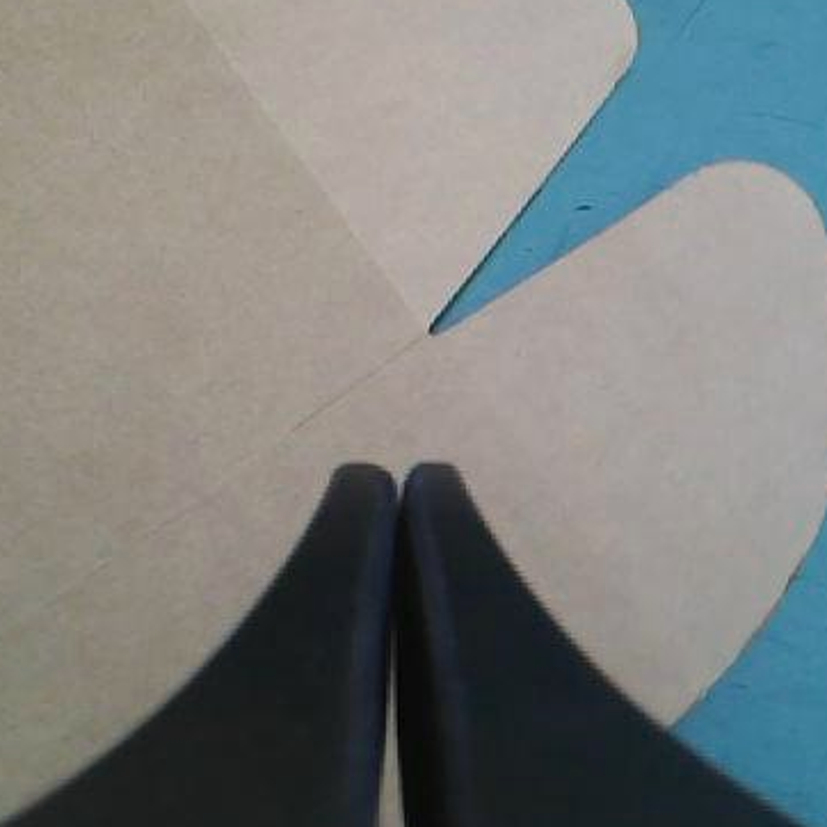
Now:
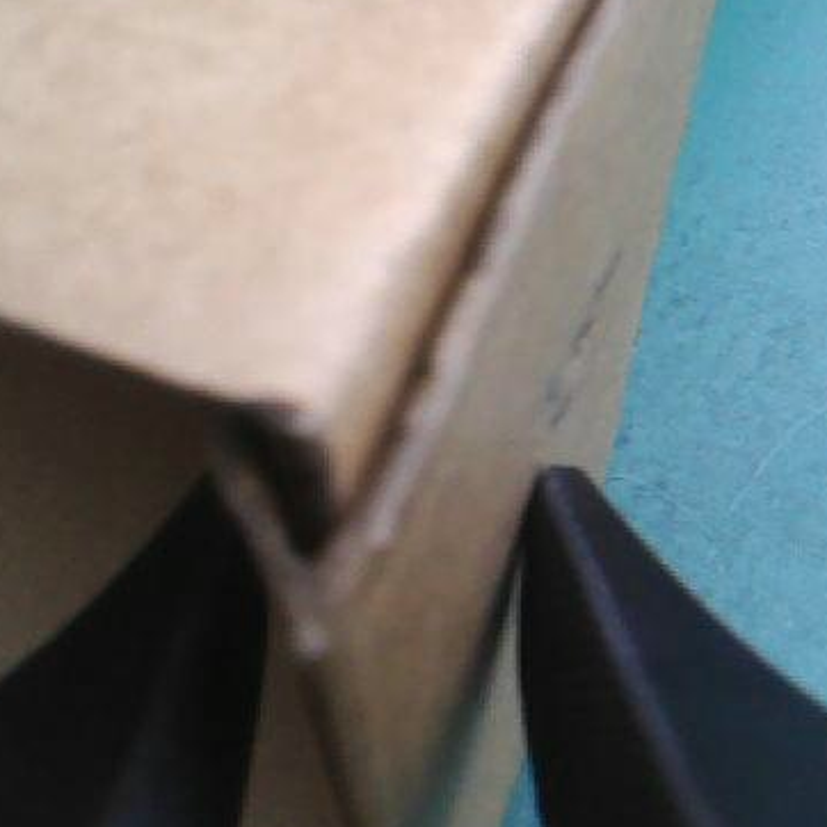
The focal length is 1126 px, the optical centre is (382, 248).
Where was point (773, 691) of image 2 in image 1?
on the gripper
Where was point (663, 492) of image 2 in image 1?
out of view
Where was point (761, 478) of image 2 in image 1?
out of view
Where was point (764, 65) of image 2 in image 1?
out of view
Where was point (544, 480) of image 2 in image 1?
on the gripper
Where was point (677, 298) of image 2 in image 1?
out of view
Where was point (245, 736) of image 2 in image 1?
on the gripper
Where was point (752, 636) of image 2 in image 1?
out of view
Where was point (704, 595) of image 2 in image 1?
out of view
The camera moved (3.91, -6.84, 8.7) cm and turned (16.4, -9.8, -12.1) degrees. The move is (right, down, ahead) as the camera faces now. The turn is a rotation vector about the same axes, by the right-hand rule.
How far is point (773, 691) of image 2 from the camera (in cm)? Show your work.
In image 1: it moves with the camera, so can't triangulate
Depth ~ 7.9 cm
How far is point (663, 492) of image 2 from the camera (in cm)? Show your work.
In image 1: out of view, so can't triangulate
Depth ~ 25.0 cm
